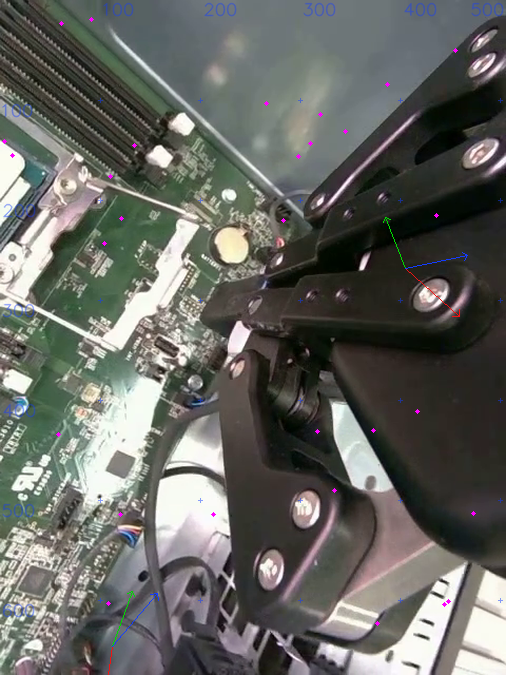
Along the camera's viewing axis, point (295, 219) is 24 cm out.
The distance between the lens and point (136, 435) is 20 cm.
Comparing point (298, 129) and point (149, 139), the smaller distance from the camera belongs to point (149, 139).
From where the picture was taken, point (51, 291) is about 18 cm away.
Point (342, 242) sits 10 cm from the camera.
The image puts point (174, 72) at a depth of 19 cm.
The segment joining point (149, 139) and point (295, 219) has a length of 9 cm.
